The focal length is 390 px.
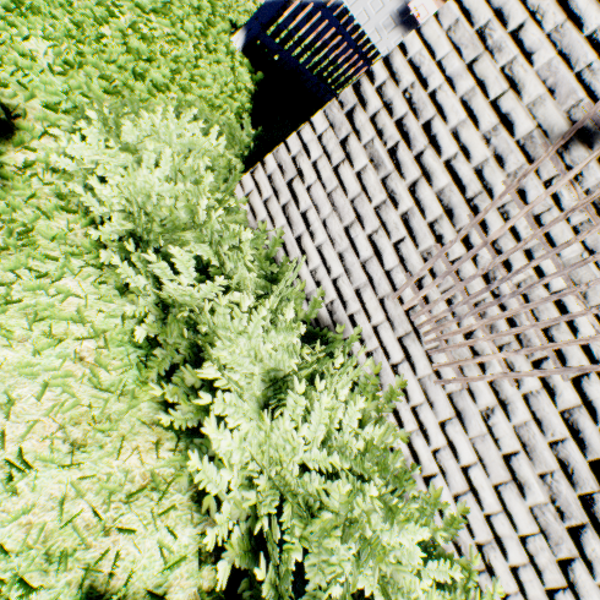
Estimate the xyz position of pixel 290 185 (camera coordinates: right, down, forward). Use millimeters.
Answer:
(-59, -801, 2679)

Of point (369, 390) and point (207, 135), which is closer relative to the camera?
point (369, 390)

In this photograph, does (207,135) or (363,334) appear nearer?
(363,334)

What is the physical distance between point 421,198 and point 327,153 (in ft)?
2.35

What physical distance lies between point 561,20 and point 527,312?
4.73ft

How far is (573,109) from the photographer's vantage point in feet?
5.86

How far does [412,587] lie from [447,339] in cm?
119

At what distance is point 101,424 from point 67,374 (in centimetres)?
31

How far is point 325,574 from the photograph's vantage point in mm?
1694

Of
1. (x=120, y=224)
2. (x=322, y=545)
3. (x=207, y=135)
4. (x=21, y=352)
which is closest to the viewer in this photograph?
(x=322, y=545)

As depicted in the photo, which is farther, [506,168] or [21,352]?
[21,352]

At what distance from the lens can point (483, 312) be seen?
2060mm

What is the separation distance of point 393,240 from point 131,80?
306cm

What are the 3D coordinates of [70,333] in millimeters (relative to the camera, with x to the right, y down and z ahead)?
(-1273, 179, 2248)

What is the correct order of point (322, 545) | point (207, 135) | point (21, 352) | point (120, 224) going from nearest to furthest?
point (322, 545) < point (21, 352) < point (120, 224) < point (207, 135)

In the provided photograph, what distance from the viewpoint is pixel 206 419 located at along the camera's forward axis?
72.6 inches

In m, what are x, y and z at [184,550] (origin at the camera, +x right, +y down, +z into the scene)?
(-0.56, 1.21, 2.01)

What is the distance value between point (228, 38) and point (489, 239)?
4.90m

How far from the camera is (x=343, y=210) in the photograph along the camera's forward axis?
247 centimetres

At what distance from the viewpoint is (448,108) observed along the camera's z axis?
6.85 feet

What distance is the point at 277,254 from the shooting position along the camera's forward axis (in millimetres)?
2769

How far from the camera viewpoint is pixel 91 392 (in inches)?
84.7

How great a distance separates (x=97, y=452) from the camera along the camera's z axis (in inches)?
79.9
